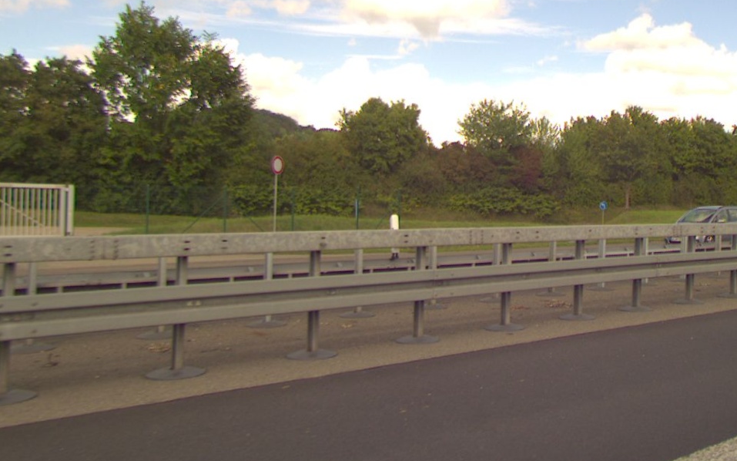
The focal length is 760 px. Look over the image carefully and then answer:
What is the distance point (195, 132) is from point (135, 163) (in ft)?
12.4

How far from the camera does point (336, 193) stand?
69471mm

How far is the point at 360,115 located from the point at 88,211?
32396 millimetres

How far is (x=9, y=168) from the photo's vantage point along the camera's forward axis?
144ft

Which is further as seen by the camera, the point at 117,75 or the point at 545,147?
the point at 545,147

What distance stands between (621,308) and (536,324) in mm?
2024

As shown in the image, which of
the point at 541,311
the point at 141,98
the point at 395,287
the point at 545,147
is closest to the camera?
the point at 395,287

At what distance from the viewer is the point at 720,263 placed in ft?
36.5

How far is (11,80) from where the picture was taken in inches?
1713

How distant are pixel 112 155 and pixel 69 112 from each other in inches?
214

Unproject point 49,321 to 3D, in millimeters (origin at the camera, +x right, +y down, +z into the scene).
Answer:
(-2333, 645, 6142)

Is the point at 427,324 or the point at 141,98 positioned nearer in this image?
the point at 427,324

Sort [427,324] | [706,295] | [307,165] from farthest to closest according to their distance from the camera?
[307,165]
[706,295]
[427,324]

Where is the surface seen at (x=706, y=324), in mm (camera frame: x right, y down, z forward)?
(4180, 1123, 9017)

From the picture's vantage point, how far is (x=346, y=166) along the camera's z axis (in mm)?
71166

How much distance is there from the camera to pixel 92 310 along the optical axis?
6.36 metres

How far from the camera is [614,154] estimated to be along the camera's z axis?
2138 inches

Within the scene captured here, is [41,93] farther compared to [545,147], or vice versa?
[545,147]

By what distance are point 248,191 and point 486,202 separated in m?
21.9

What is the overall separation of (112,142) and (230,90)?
724 cm

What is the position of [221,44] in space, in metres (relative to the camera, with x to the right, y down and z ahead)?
(-8.65, -10.80, 47.53)

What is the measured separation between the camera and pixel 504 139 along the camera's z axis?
2911 inches

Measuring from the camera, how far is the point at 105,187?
45.9 meters
